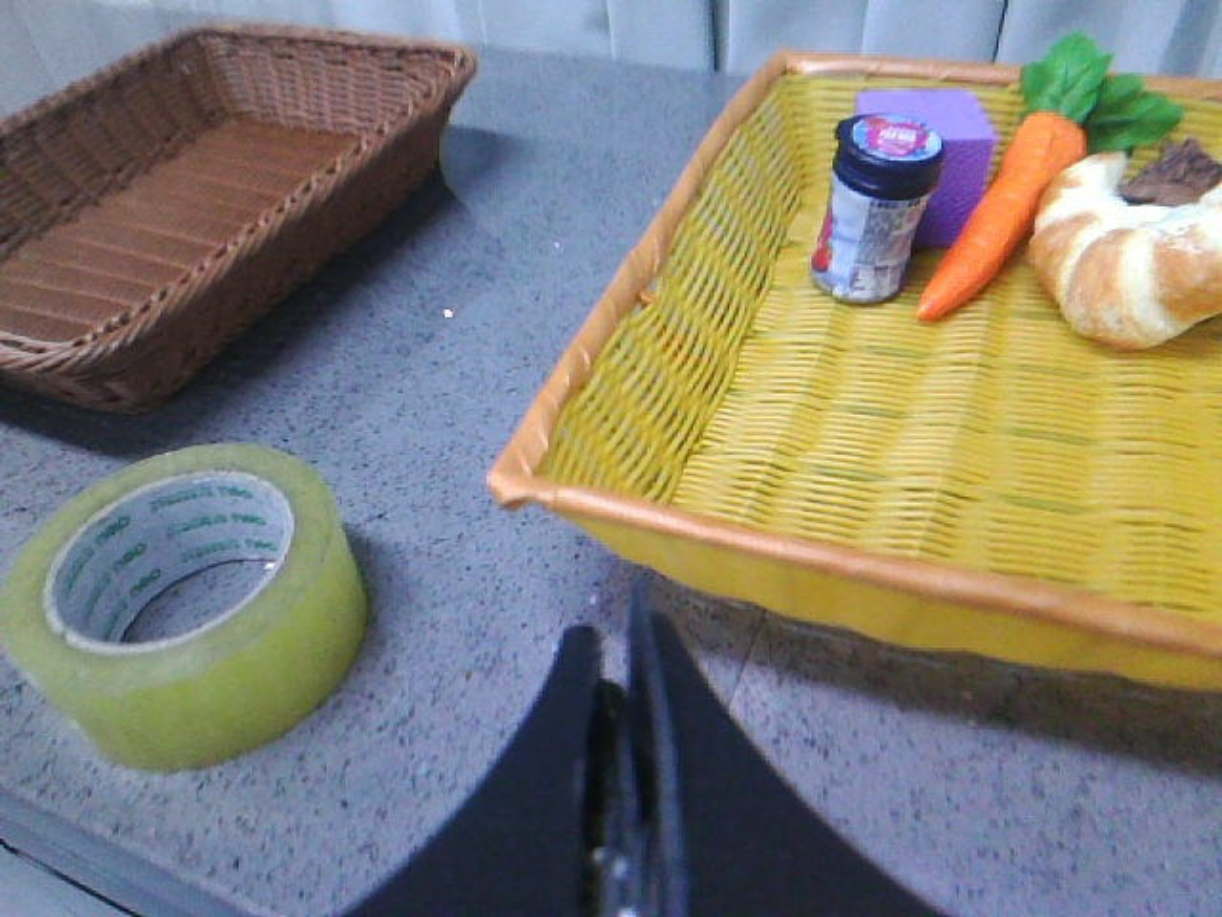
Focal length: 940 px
Prompt: In a depth image where larger numbers mean farther from the camera, which would have the larger value, the toy carrot or the tape? Return JSON.
Response: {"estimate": "the toy carrot"}

Prompt: Which has less clearance from the photo's bottom edge, the dark-lidded jar or the tape? Return JSON.
Response: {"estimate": "the tape"}

Prompt: If you pull the croissant toward the centre of the photo, on which side of it are you, right or left? Return JSON.
Response: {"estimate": "left"}

Prompt: To move the view from the tape over to the toy carrot, should the frame pan left or right? Return JSON.
Response: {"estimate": "right"}

Prompt: In a re-render with exponential distance fog, which would show stronger contrast, the toy carrot or the tape? Return JSON.
Response: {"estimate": "the tape"}

Prompt: If one person said the tape is left of the toy carrot and another said the toy carrot is left of the tape, which claim would be wrong, the second claim or the first claim? Return JSON.
Response: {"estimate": "the second claim"}

